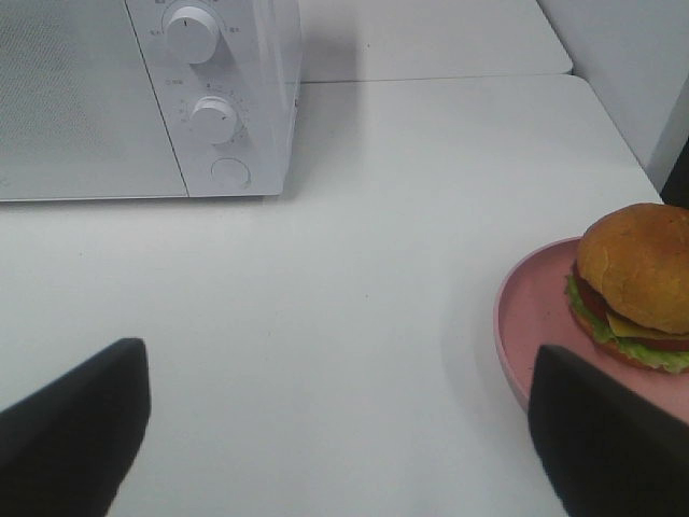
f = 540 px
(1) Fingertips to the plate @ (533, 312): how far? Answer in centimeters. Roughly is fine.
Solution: Approximately 34 cm.
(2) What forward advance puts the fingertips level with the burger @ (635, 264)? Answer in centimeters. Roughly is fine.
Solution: Approximately 22 cm.
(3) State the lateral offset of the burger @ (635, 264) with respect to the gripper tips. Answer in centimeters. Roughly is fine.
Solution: 19 cm to the right.
